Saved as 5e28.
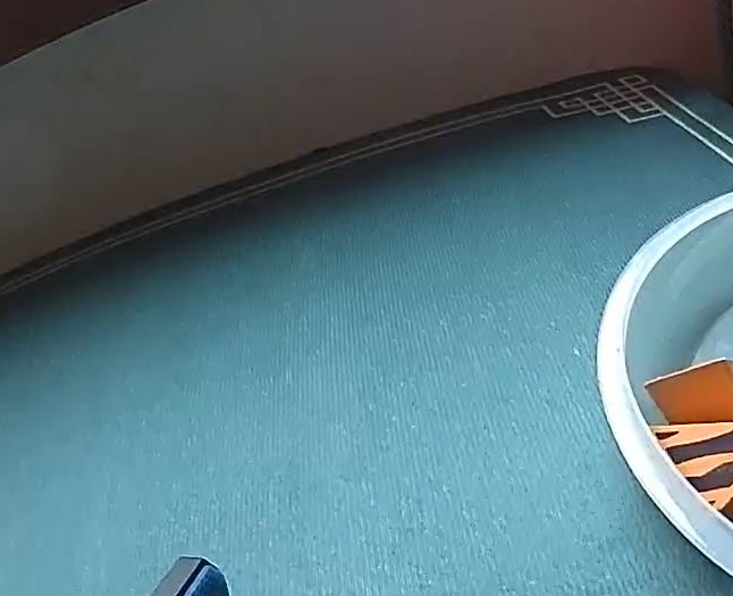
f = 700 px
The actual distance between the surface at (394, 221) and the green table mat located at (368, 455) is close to seventeen centimetres.
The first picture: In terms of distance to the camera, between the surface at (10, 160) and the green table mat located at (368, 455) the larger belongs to the surface at (10, 160).
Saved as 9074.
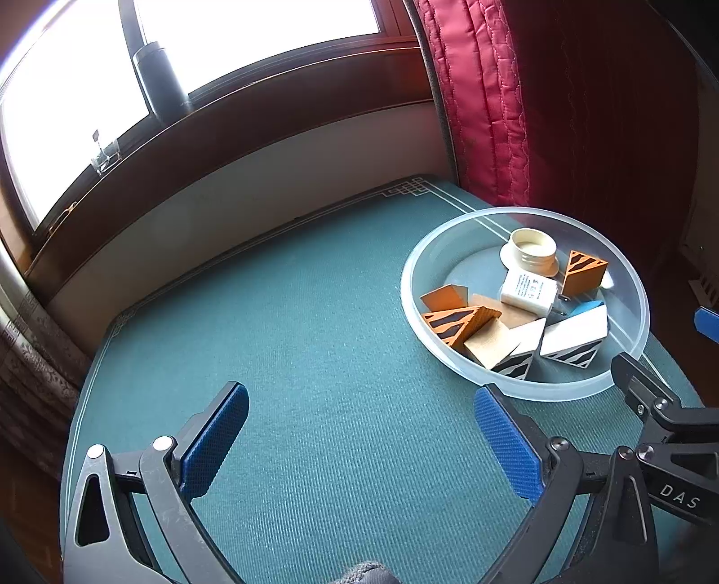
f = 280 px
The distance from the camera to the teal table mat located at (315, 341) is twenty-six centimetres.
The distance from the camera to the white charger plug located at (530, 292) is nineteen centimetres.
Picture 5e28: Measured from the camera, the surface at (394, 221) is forty centimetres away.
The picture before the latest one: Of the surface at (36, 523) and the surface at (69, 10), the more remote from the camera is the surface at (69, 10).
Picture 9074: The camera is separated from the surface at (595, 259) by eighteen centimetres.
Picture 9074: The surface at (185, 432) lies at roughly six centimetres from the camera.
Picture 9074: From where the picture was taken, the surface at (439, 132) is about forty-four centimetres away.
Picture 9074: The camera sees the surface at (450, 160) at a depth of thirty-nine centimetres.
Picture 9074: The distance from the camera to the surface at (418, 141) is forty-five centimetres.
